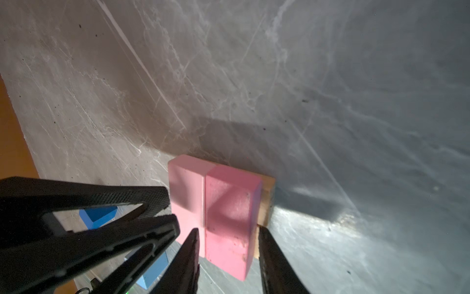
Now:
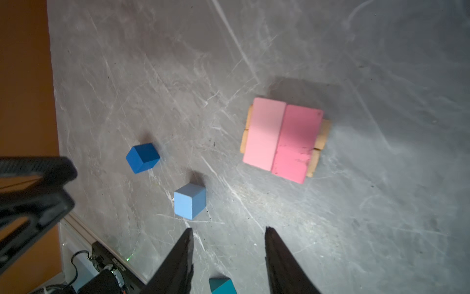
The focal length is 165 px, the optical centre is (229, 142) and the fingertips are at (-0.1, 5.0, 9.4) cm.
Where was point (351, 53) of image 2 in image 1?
[287, 80]
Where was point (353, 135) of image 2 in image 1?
[311, 201]
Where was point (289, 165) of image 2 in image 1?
[224, 255]
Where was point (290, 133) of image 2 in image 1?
[216, 215]
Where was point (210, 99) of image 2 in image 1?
[142, 147]
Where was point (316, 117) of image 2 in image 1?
[245, 199]
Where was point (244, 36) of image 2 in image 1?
[154, 67]
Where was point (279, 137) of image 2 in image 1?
[204, 217]
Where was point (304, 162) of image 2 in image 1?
[240, 255]
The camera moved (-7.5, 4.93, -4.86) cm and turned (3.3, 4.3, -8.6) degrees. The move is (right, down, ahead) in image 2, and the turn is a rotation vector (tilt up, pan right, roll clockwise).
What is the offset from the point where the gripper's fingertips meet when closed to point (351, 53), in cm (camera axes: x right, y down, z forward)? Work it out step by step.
In image 1: (287, 80)
Lens distortion: small
Corrected for the turn = (287, 80) rotated by (-3.3, -4.3, 8.6) degrees = (280, 100)
Parallax in x = 280 - 351 = -71 px
Pixels from centre = 280 - 229 = 51 px
Depth = (focal length * move right - pixels from centre * move ahead) / parallax = (165 * (-7.5) - 51 * (-4.86)) / (-71) = (-1237.5 - (-247.86)) / (-71) = -989.64 / (-71) = 13.9 cm
Right of the camera ≈ 10.3 cm
Down from the camera ≈ -7.0 cm
Offset = (right, down, depth) - fingertips = (10.3, -7.0, 13.9) - (-0.1, 5.0, 9.4) = (10.4, -12.0, 4.5) cm
Between the fingers? no
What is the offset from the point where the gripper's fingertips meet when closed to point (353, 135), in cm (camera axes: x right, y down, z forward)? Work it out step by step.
In image 1: (311, 201)
Lens distortion: small
Corrected for the turn = (311, 201) rotated by (-3.3, -4.3, 8.6) degrees = (288, 221)
Parallax in y = 221 - 135 = 86 px
Pixels from centre = 221 - 142 = 79 px
Depth = (focal length * move down - pixels from centre * move ahead) / parallax = (165 * 4.93 - 79 * (-4.86)) / 86 = (813.45 - (-383.94)) / 86 = 1197.39 / 86 = 13.9 cm
Right of the camera = (x - centre x) * depth / focal length = (353 - 229) * 13.9 / 165 = 10.4 cm
Down from the camera = (y - centre y) * depth / focal length = (135 - 142) * 13.9 / 165 = -0.6 cm
Offset = (right, down, depth) - fingertips = (10.4, -0.6, 13.9) - (-0.1, 5.0, 9.4) = (10.5, -5.6, 4.5) cm
Between the fingers? no
